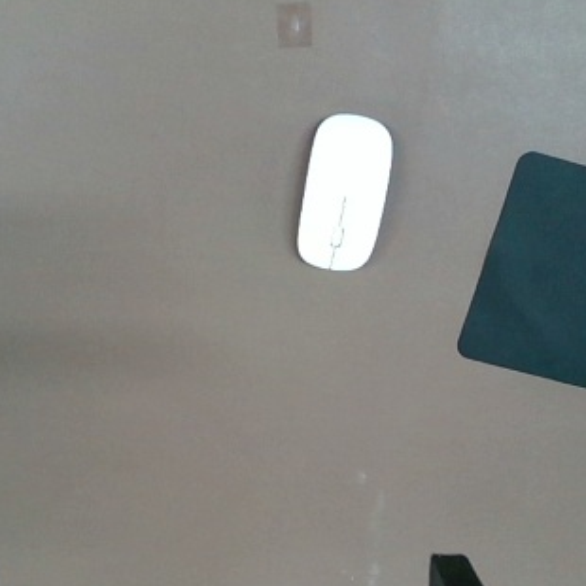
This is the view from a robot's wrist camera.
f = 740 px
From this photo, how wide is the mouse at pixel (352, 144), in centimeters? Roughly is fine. Maybe 6 cm.
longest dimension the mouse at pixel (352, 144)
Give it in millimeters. About 111 mm.
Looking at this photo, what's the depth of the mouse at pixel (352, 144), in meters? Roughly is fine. Approximately 0.52 m.
